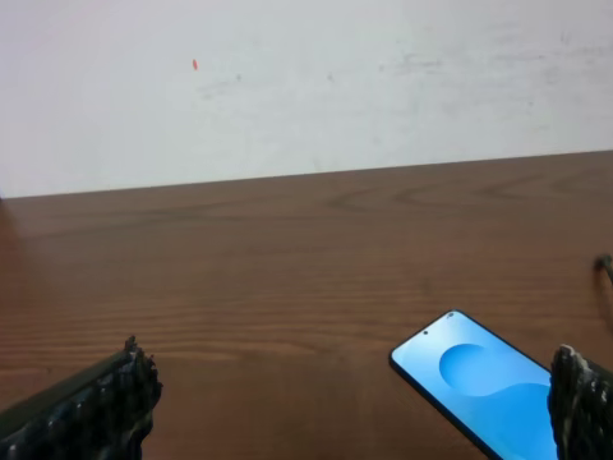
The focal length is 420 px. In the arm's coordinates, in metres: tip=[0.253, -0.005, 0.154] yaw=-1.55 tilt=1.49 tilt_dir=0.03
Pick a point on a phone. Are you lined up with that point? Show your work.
Phone: pixel (484, 383)
Where the gripper would land if it went straight down: below the image
Gap right in the image ≈ 0.072 m
Gap up in the image ≈ 0.121 m
Image right, in the arm's axes = (cos(yaw), sin(yaw)) = (cos(-1.55), sin(-1.55)) = (0.021, -1.000)
Image up, in the arm's axes = (-sin(yaw), cos(yaw)) = (1.000, 0.021)
Move = gap right × image right + gap up × image up = 0.072 × (0.021, -1.000) + 0.121 × (1.000, 0.021) = (0.123, -0.069) m
Target = tip + move = (0.253, -0.005) + (0.123, -0.069) = (0.376, -0.074) m
Length of the move = √(0.123² + (-0.069)²) = 0.141 m
Lined up (within 0.02 m)? 0.141 ≥ 0.02, so no
